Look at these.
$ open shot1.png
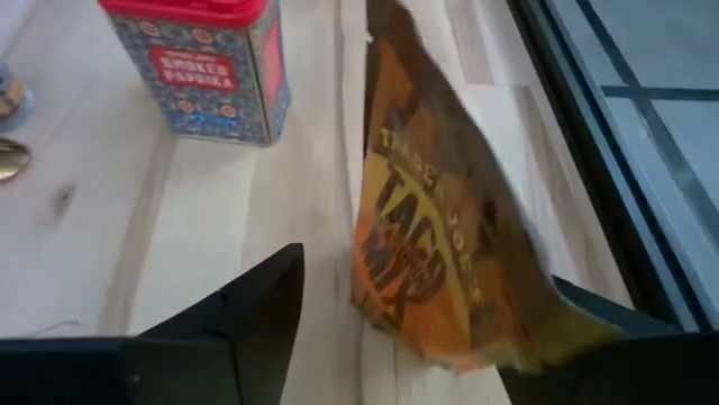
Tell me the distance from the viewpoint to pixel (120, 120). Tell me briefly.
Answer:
Around 209mm.
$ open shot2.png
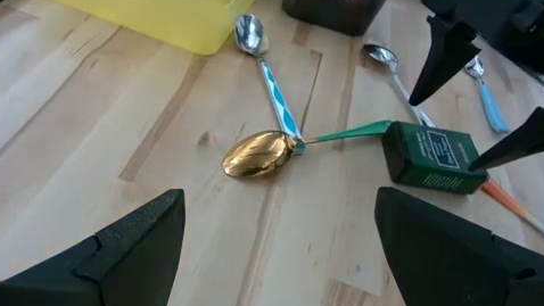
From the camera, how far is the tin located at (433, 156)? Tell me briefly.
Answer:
Approximately 345mm.
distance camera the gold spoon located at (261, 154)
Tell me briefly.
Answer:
319mm or so.
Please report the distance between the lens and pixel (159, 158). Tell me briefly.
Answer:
It's about 306mm away.
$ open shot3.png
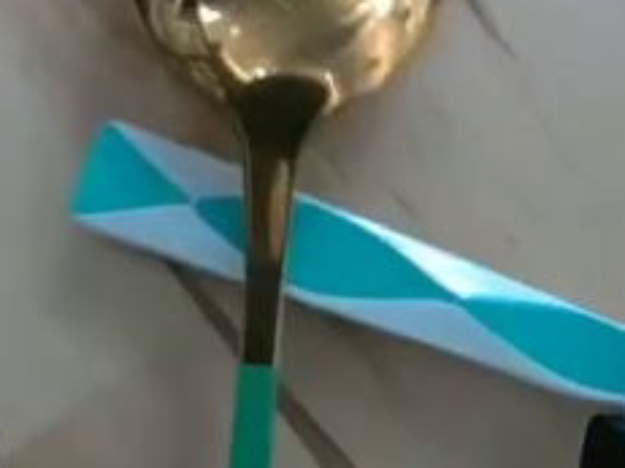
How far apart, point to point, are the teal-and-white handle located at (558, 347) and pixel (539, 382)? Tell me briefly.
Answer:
roughly 5mm
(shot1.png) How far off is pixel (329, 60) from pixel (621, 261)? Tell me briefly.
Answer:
Around 207mm, point to point.
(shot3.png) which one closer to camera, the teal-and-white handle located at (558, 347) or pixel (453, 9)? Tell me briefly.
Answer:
The teal-and-white handle located at (558, 347), I think.
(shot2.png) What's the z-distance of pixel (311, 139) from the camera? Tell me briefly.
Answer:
Looks like 343mm.
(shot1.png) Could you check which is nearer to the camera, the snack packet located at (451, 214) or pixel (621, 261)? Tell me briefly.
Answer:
The snack packet located at (451, 214) is closer.
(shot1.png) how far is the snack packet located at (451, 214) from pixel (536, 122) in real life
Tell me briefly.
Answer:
That's roughly 187mm.
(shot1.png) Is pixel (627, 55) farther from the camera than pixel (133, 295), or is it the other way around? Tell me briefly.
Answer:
I'd go with pixel (627, 55).
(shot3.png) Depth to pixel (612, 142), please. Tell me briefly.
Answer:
I'd say 126mm.
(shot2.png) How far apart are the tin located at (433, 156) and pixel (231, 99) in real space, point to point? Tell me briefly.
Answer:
About 198mm apart.
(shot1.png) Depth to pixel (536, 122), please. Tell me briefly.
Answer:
It's about 229mm away.
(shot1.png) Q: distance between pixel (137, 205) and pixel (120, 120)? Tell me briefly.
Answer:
The distance is about 61mm.
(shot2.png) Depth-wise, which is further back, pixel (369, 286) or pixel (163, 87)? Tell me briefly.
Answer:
Pixel (163, 87) is further.
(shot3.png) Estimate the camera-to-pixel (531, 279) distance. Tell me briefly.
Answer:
The camera is 122mm from pixel (531, 279).
